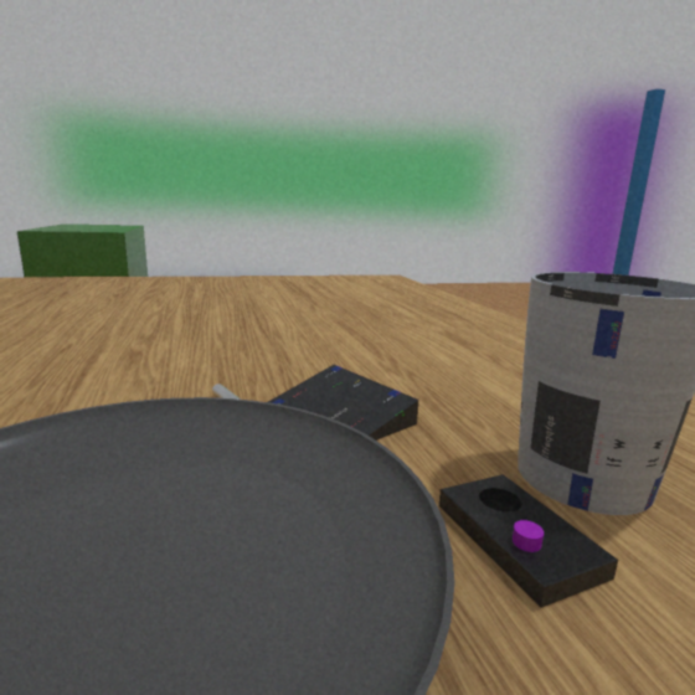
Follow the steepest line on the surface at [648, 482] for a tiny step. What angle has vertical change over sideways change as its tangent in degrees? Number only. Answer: 85
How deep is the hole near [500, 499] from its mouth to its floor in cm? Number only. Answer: 0.7
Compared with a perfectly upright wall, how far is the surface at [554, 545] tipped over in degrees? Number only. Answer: 90
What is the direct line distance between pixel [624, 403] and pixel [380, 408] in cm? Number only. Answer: 14.8
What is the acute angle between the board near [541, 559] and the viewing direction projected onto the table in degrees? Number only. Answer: 24
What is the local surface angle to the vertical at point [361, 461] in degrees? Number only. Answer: 57
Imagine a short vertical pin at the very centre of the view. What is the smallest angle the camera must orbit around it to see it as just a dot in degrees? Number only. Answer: 74
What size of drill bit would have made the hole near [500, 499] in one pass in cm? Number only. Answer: 2.0
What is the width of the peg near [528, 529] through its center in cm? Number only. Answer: 1.1
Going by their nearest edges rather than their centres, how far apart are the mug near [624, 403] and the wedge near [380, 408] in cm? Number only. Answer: 6.8
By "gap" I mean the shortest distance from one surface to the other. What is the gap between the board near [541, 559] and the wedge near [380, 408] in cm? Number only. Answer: 6.9
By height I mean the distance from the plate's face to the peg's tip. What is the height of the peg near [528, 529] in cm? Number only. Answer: 0.6
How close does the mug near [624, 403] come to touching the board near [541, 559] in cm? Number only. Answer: 1.8
